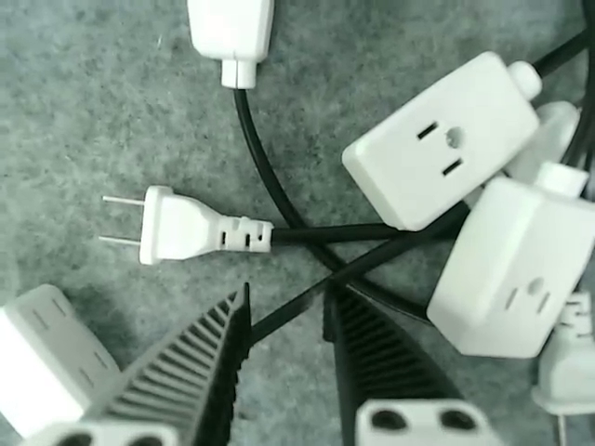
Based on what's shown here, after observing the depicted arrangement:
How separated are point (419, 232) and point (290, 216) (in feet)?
0.134

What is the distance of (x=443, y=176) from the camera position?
4.52 inches

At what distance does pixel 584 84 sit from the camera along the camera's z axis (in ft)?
0.434

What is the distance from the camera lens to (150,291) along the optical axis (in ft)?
0.462

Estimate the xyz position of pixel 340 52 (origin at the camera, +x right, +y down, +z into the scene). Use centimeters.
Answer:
(1.4, -5.3, 13.1)

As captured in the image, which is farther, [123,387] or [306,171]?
[306,171]

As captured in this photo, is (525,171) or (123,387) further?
(525,171)

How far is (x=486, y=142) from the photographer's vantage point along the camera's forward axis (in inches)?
4.53

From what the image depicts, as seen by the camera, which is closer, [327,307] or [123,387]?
[123,387]

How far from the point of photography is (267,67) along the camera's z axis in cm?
13.2

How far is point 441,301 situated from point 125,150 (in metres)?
0.109

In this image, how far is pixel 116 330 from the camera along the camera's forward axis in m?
0.143

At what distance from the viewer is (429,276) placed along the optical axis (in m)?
0.140

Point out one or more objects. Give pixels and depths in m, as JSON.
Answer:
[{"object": "white boxy outlet socket", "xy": [438, 154], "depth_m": 0.114}]

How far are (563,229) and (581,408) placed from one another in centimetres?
6.4

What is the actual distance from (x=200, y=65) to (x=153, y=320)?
85 millimetres

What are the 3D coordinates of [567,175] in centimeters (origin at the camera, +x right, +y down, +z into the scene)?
(7.0, -1.2, 10.9)

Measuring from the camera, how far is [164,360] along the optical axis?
0.091m
